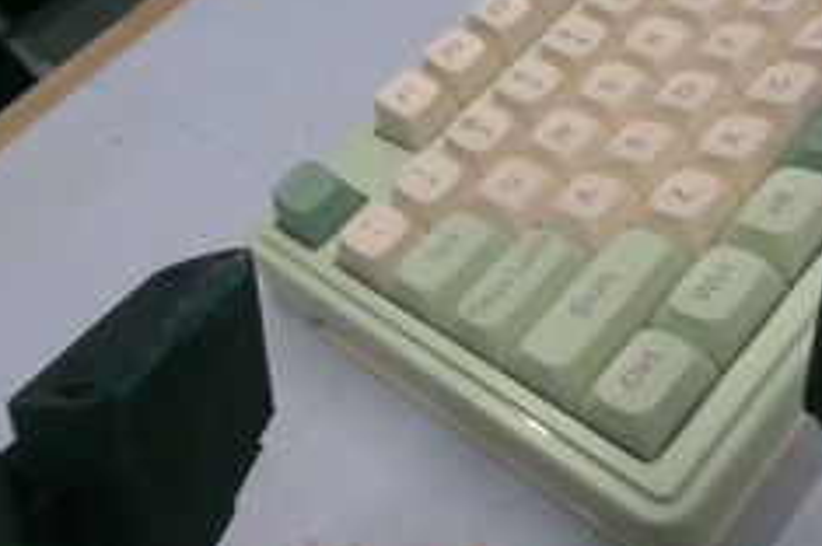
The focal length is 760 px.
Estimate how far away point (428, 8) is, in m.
0.304
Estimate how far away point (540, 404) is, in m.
0.149
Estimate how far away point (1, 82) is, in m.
1.418
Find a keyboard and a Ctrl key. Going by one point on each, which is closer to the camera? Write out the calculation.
Keyboard: pixel (718, 103), depth ≈ 17.5 cm
Ctrl key: pixel (645, 393), depth ≈ 13.7 cm
Depths: 13.7 < 17.5
Answer: Ctrl key
